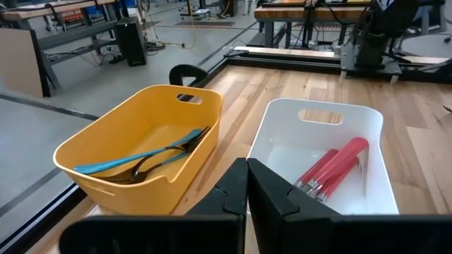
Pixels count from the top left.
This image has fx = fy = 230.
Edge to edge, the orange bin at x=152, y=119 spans 21.0 centimetres.
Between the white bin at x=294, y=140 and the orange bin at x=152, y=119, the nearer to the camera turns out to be the white bin.
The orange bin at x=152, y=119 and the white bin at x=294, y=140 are 23.7 centimetres apart.
